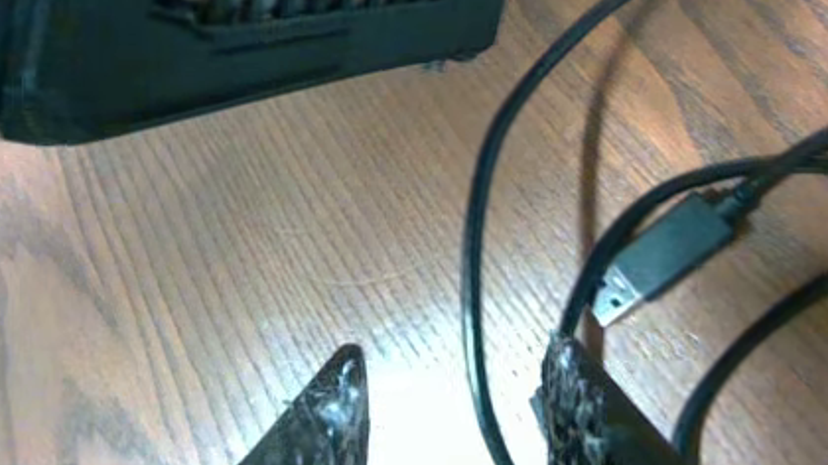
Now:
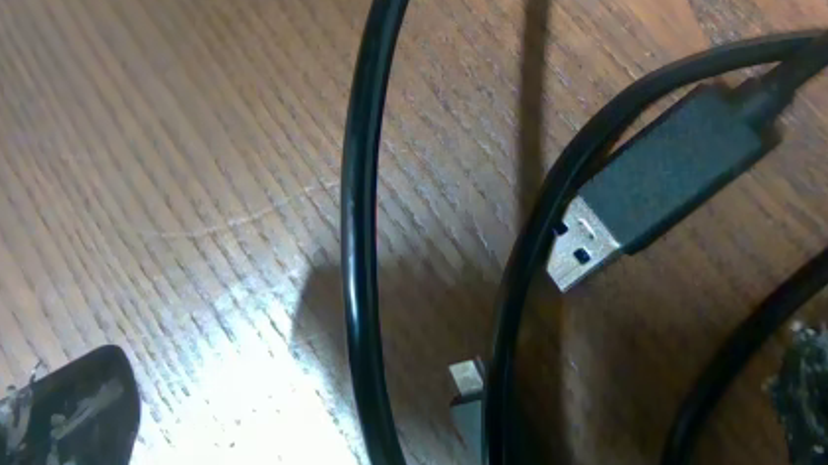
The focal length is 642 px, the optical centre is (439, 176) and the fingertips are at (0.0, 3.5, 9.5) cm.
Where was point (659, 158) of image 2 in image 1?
[664, 239]
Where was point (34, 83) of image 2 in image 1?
[259, 182]
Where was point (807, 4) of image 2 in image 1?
[768, 138]
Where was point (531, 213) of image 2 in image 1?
[583, 272]
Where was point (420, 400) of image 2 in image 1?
[511, 400]
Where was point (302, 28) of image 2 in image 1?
[436, 149]
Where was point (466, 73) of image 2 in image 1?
[543, 181]
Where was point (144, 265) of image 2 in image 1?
[327, 303]
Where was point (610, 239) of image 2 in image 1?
[633, 292]
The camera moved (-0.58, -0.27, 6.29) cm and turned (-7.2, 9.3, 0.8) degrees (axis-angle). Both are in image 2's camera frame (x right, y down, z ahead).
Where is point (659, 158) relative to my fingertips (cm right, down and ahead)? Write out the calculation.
Same point in image 1: (664, 239)
Lens distortion: small
With the camera's turn undone = (664, 239) rotated by (7.2, -9.3, -0.8) degrees = (552, 155)
Disparity in x = 552 - 659 = -107 px
Pixels from centre = 552 - 439 = 113 px
Depth = (focal length * move right - pixels from centre * move ahead) / disparity = (642 * (-0.58) - 113 * 6.29) / (-107) = (-372.36 - 710.77) / (-107) = -1083.13 / (-107) = 10.1 cm
Right of the camera = (x - centre x) * depth / focal length = (659 - 439) * 10.1 / 642 = 3.5 cm
Down from the camera = (y - centre y) * depth / focal length = (158 - 176) * 10.1 / 642 = -0.3 cm
Offset = (right, down, depth) - fingertips = (3.5, -0.3, 10.1) - (0.0, 3.5, 9.5) = (3.5, -3.8, 0.6) cm
If I closed now, would that point be between the fingertips? no
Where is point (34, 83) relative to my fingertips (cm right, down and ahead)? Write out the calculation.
Same point in image 1: (259, 182)
Lens distortion: small
With the camera's turn undone = (259, 182) rotated by (7.2, -9.3, -0.8) degrees = (138, 102)
Disparity in x = 138 - 34 = 104 px
Pixels from centre = 138 - 439 = -301 px
Depth = (focal length * move right - pixels from centre * move ahead) / disparity = (642 * (-0.58) - (-301) * 6.29) / 104 = (-372.36 - (-1893.29)) / 104 = 1520.93 / 104 = 14.6 cm
Right of the camera = (x - centre x) * depth / focal length = (34 - 439) * 14.6 / 642 = -9.2 cm
Down from the camera = (y - centre y) * depth / focal length = (83 - 176) * 14.6 / 642 = -2.1 cm
Offset = (right, down, depth) - fingertips = (-9.2, -2.1, 14.6) - (0.0, 3.5, 9.5) = (-9.2, -5.6, 5.1) cm
If I closed now, would that point be between the fingertips? no
